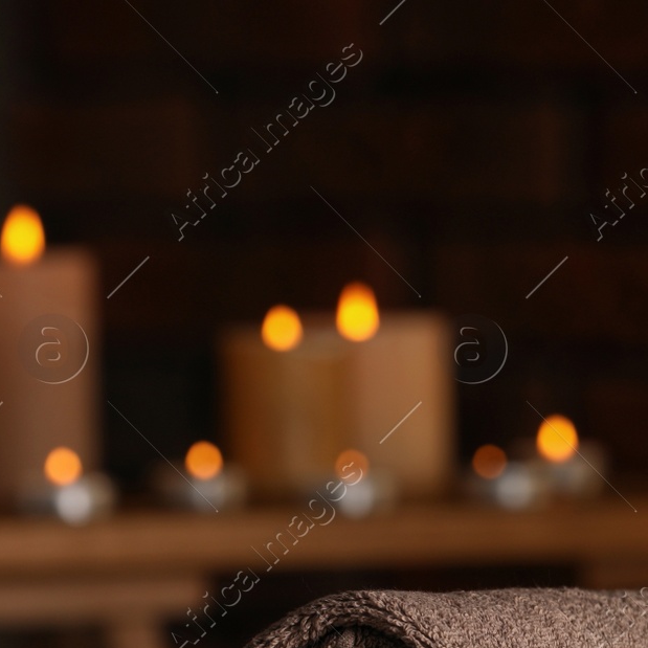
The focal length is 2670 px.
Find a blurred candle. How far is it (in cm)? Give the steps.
Pixel: (22, 360)
Edges: (8, 505), (32, 209)
Apparent size = sqrt((32 - 8)^2 + (505 - 209)^2) = 297 px
True size ≈ 17.3 cm
Depth = focal length * true size / apparent size = 2670 * 17.3 / 297 = 155.5 cm
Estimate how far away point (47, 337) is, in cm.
156.8
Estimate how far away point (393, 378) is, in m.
1.704
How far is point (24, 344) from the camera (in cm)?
155.9
